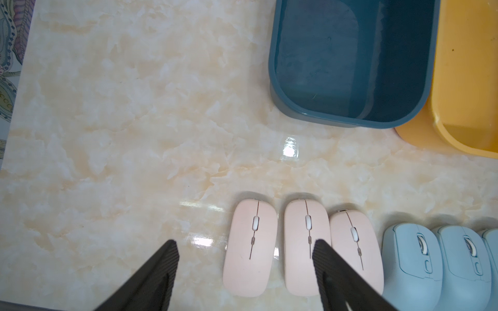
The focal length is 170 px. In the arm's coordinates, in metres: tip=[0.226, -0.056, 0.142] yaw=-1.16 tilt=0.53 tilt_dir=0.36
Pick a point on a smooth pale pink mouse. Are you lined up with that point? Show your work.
Smooth pale pink mouse: at (355, 244)
Spot straight below the gripper: (244, 201)
Gap right in the image ≈ 0.134 m
Gap up in the image ≈ -0.048 m
Image right, in the arm's axes = (cos(yaw), sin(yaw)) = (cos(-1.16), sin(-1.16)) = (0.399, -0.917)
Image up, in the arm's axes = (-sin(yaw), cos(yaw)) = (0.917, 0.399)
Move = gap right × image right + gap up × image up = 0.134 × (0.399, -0.917) + (-0.048) × (0.917, 0.399) = (0.009, -0.142) m
New position = tip + move = (0.226, -0.056) + (0.009, -0.142) = (0.235, -0.198) m
Length of the move = √(0.009² + (-0.142)²) = 0.142 m
Lined up (within 0.02 m)? 0.142 ≥ 0.02, so no
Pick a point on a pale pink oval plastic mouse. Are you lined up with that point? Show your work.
Pale pink oval plastic mouse: at (251, 245)
Spot straight below the gripper: (244, 201)
Gap right in the image ≈ 0.009 m
Gap up in the image ≈ -0.045 m
Image right, in the arm's axes = (cos(yaw), sin(yaw)) = (cos(-1.16), sin(-1.16)) = (0.399, -0.917)
Image up, in the arm's axes = (-sin(yaw), cos(yaw)) = (0.917, 0.399)
Move = gap right × image right + gap up × image up = 0.009 × (0.399, -0.917) + (-0.045) × (0.917, 0.399) = (-0.038, -0.026) m
New position = tip + move = (0.226, -0.056) + (-0.038, -0.026) = (0.188, -0.082) m
Length of the move = √((-0.038)² + (-0.026)²) = 0.046 m
Lined up (within 0.02 m)? 0.046 ≥ 0.02, so no
